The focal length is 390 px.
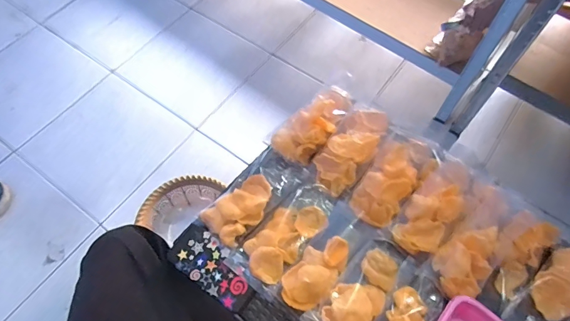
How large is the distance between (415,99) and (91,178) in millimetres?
1080

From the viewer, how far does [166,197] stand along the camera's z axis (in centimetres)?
108.9

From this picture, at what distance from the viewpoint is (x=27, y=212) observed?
1170mm

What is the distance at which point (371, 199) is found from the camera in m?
0.654

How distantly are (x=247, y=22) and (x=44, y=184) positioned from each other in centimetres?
93.1

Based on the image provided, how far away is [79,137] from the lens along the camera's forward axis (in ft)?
4.270

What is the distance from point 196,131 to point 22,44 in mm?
767

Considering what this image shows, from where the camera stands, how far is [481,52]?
3.444ft

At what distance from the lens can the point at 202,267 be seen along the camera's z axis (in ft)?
2.043

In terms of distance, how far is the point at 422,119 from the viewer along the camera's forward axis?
1329 millimetres

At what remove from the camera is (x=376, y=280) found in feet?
2.022

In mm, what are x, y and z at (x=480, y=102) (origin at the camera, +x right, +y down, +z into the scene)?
(570, -169, 1149)

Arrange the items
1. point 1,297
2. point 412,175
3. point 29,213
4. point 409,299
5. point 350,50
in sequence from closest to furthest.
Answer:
point 409,299, point 412,175, point 1,297, point 29,213, point 350,50

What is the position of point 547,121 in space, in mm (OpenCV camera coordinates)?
(851, -125, 1281)

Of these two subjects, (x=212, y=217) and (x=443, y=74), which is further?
(x=443, y=74)

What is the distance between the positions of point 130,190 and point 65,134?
330 mm

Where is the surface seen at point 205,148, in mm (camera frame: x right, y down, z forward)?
(-267, -41, 1328)

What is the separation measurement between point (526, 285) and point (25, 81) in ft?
5.144

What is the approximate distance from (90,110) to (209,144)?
427 millimetres

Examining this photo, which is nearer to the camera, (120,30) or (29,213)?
(29,213)

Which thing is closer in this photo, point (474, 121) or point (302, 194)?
point (302, 194)

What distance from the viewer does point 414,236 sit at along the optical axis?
0.624 metres

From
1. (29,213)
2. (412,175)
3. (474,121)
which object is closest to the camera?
(412,175)
